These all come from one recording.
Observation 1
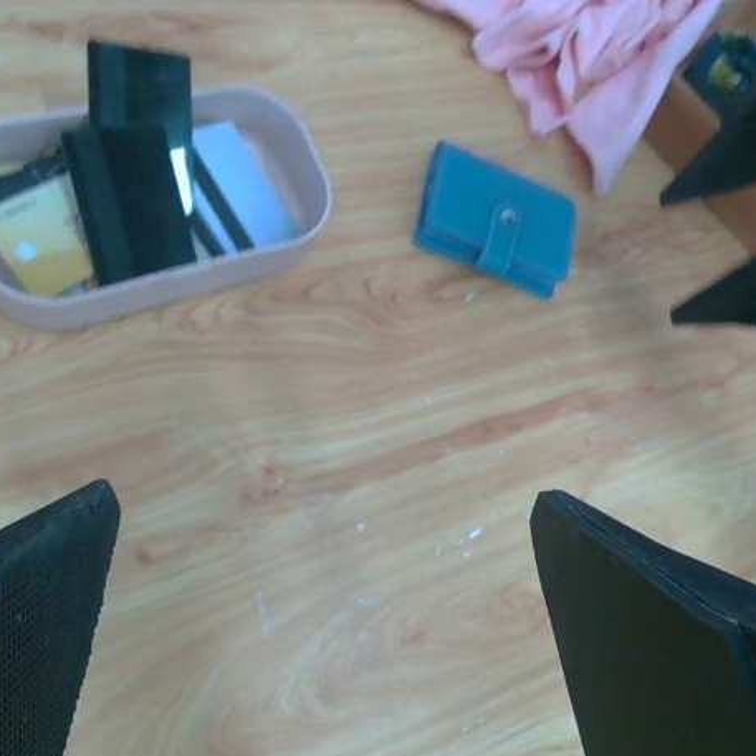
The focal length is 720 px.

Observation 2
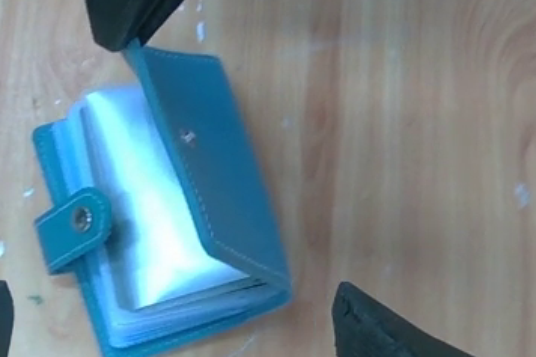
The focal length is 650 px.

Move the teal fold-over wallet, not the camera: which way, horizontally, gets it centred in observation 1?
Left
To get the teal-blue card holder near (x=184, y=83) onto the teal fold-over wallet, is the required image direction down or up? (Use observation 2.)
Down
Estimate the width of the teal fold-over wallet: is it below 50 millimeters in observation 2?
No
